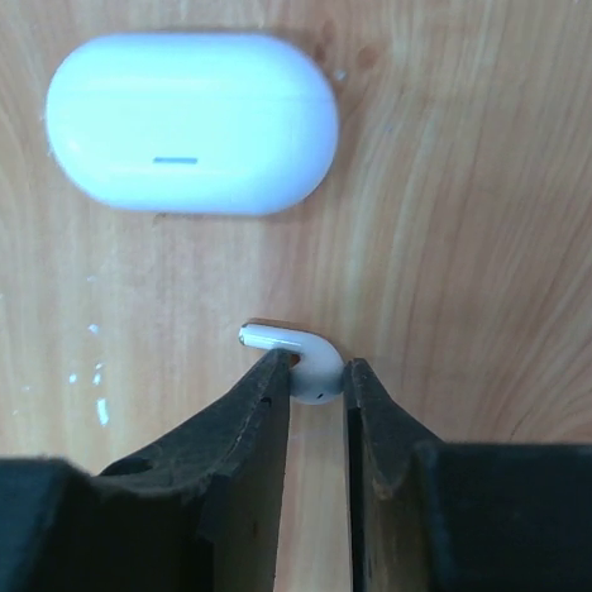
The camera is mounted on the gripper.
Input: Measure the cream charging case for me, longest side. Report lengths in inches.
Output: 2.6 inches.
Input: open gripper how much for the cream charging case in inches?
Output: 1.5 inches.
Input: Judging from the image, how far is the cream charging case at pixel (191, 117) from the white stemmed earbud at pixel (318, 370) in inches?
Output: 2.9 inches.
